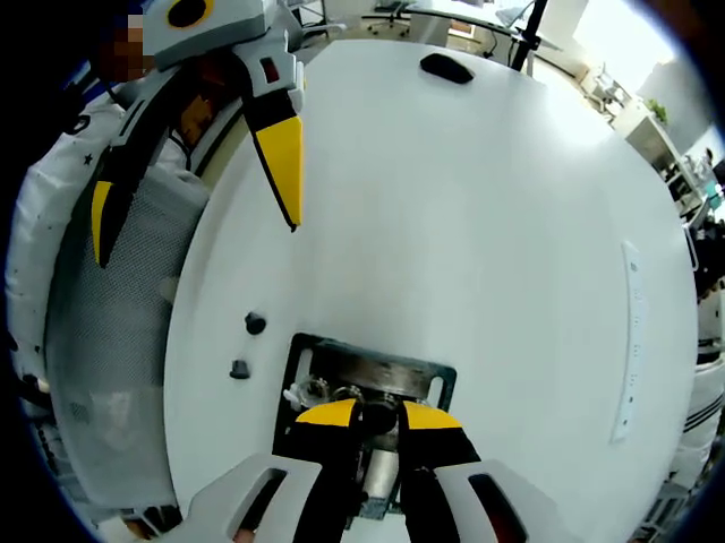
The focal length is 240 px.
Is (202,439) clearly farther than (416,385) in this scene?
Yes

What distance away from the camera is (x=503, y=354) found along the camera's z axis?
18.8cm

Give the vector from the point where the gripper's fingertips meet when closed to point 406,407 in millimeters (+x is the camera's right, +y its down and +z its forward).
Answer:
(10, -11, -30)

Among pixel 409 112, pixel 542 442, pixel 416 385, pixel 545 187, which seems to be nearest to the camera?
pixel 416 385

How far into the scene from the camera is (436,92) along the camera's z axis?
0.264m

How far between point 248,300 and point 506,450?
0.284 m

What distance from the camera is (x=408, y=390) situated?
14.1 cm

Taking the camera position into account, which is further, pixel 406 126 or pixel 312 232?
pixel 406 126

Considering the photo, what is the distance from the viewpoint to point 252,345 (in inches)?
7.54

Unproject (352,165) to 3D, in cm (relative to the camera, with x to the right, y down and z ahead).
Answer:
(-2.2, -13.1, 22.9)

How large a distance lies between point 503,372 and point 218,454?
29.4 cm

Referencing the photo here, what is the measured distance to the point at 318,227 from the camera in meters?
0.214

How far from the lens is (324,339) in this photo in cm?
18.5

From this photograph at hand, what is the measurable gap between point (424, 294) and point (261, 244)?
0.158 meters

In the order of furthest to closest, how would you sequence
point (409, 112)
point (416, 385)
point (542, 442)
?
point (409, 112)
point (542, 442)
point (416, 385)

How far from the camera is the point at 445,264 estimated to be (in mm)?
205

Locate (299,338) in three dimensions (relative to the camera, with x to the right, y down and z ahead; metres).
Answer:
(-0.061, 0.040, 0.188)

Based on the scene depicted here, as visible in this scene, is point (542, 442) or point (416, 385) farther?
point (542, 442)

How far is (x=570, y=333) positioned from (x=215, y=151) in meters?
1.851

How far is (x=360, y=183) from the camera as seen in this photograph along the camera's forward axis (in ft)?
0.734

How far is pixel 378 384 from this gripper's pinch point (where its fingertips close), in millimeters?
17

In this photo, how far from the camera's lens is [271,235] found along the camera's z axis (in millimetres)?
213

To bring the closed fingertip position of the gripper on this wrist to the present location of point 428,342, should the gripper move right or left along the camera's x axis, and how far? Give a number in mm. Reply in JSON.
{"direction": "right", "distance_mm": 41}

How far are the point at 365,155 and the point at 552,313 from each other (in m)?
0.257

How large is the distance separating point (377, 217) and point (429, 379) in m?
0.147

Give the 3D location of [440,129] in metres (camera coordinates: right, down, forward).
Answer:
(0.082, -0.200, 0.243)

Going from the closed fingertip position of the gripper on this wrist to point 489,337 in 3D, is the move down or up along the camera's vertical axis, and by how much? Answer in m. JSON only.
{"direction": "up", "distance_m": 0.020}
